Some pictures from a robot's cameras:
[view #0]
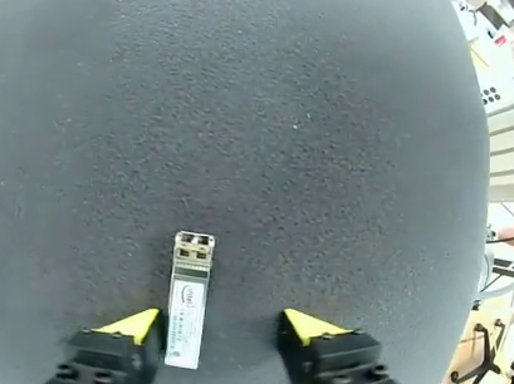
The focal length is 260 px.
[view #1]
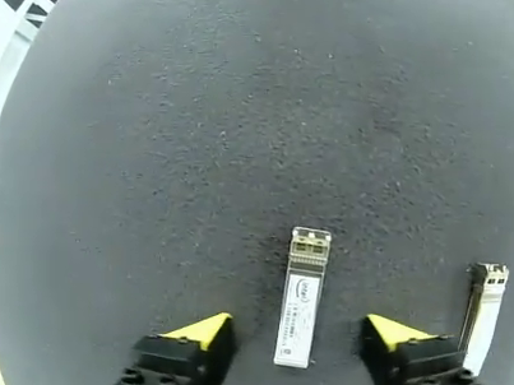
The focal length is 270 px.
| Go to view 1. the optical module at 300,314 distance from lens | 3.8 in |
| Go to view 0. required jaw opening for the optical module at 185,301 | 0.5 in |
